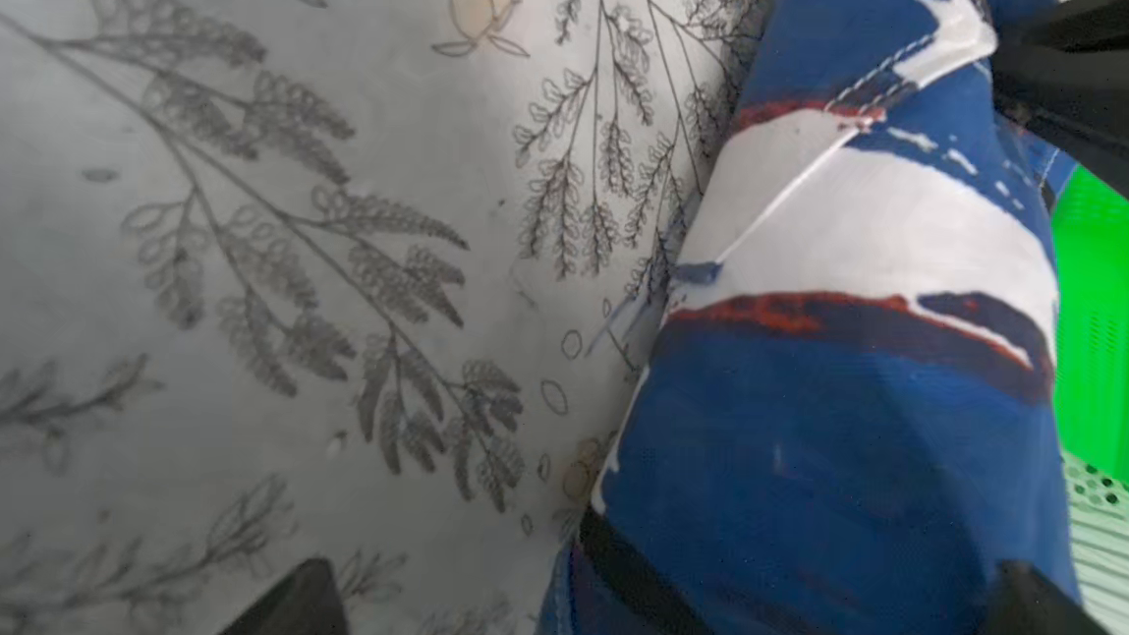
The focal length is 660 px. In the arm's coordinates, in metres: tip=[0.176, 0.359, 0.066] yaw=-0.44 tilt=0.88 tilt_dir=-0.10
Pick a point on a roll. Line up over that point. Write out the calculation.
Roll: pixel (851, 243)
Where the gripper would land: (463, 455)
Offset right in the image ≈ 0.051 m
Offset up in the image ≈ 0.040 m
Image right, in the arm's axes = (cos(yaw), sin(yaw)) = (cos(-0.44), sin(-0.44)) = (0.905, -0.426)
Image up, in the arm's axes = (-sin(yaw), cos(yaw)) = (0.426, 0.905)
Move = offset right × image right + offset up × image up = 0.051 × (0.905, -0.426) + 0.040 × (0.426, 0.905) = (0.063, 0.014) m
Target = tip + move = (0.176, 0.359) + (0.063, 0.014) = (0.239, 0.373) m
Length of the move = √(0.063² + 0.014²) = 0.065 m
Lined up already (within 0.02 m)? 0.065 ≥ 0.02, so no
